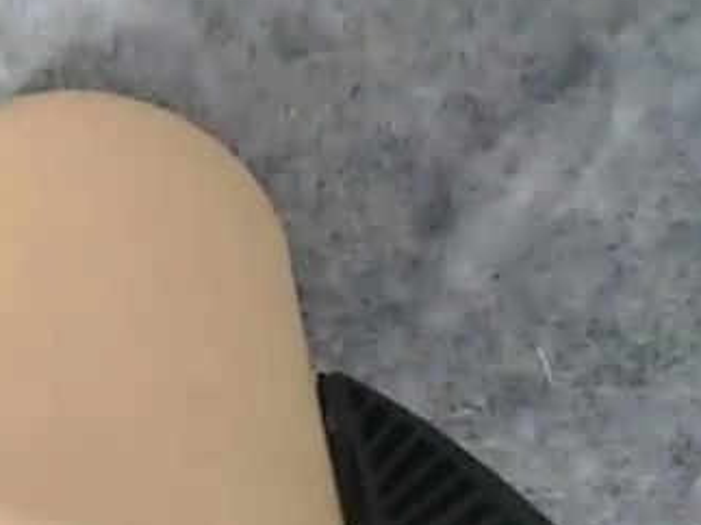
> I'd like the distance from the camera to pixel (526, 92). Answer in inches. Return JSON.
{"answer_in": 4.9}
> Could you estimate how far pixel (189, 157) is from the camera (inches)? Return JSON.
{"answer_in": 4.7}
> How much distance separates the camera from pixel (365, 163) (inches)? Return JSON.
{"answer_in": 5.0}
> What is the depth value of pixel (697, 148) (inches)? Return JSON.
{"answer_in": 4.9}
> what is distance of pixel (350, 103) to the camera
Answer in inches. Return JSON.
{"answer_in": 4.9}
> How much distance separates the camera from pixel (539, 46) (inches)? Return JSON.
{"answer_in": 4.8}
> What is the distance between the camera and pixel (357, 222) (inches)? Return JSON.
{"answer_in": 5.1}
